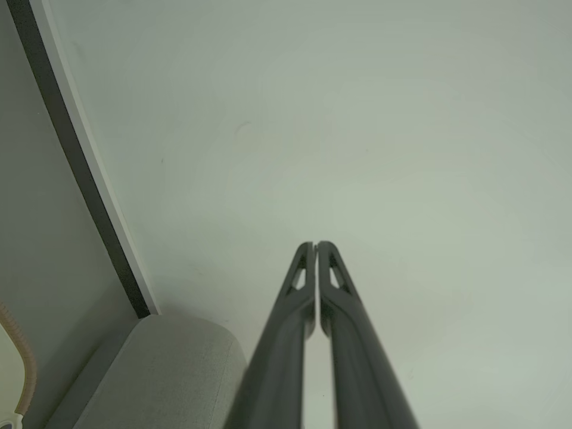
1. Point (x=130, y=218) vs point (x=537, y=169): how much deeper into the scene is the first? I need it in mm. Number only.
147
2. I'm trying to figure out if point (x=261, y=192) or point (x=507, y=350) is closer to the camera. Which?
point (x=261, y=192)
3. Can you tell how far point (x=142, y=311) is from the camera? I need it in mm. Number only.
843
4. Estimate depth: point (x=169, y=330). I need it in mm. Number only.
665
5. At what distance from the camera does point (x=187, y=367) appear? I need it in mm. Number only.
584
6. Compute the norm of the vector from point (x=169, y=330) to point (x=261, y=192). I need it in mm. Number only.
374
